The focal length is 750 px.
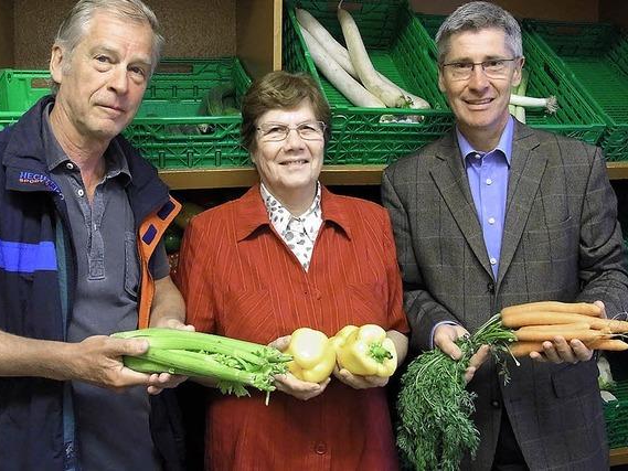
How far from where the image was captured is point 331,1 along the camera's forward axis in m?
2.50

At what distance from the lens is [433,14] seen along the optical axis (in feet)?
8.51

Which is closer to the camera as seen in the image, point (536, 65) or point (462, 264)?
point (462, 264)

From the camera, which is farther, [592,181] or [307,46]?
[307,46]

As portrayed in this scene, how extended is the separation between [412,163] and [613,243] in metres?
0.53

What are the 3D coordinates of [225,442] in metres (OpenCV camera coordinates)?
(-0.20, 0.48, 1.71)

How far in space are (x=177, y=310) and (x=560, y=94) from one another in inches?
54.4

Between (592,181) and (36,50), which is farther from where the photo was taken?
(36,50)

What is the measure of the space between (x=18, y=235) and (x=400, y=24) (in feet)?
4.99

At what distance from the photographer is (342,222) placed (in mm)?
1775

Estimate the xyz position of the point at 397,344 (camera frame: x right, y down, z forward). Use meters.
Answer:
(0.20, 0.26, 1.79)

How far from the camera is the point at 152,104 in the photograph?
2281mm

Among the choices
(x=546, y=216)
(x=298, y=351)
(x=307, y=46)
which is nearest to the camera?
(x=298, y=351)

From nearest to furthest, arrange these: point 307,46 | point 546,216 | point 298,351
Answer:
point 298,351, point 546,216, point 307,46

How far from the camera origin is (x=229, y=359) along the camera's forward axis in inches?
56.3

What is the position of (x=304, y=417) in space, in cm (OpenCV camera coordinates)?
(-2, 41, 168)

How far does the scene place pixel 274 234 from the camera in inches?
68.7

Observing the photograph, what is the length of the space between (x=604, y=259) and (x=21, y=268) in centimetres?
134

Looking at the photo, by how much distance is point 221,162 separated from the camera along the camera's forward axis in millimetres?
1946

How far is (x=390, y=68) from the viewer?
250 cm

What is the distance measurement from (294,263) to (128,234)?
1.24 feet

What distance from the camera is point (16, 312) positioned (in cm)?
144

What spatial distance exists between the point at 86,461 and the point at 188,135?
0.82 meters
